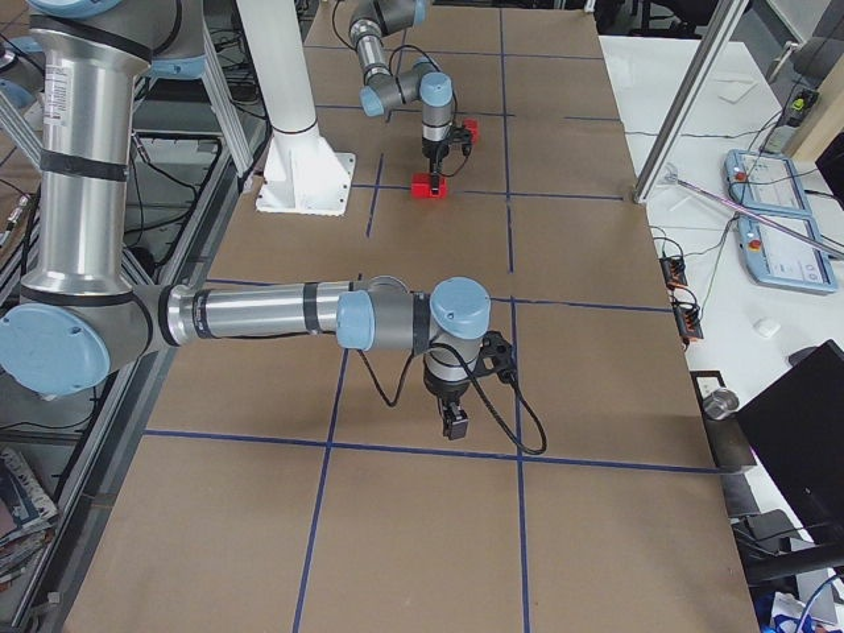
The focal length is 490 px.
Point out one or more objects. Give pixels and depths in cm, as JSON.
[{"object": "stack of books", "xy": [28, 518], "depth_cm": 152.3}, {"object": "metal cup", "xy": [720, 402], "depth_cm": 109.3}, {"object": "black laptop", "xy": [797, 427], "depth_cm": 85.6}, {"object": "aluminium frame post", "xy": [724, 21], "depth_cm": 101.9}]
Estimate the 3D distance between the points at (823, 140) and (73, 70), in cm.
208.8
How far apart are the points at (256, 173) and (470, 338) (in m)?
1.102
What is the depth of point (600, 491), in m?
0.971
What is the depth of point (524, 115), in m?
1.702
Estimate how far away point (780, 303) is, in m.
1.364
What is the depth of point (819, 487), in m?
0.841
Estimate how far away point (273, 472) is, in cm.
99.1
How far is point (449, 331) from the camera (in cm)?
60.1
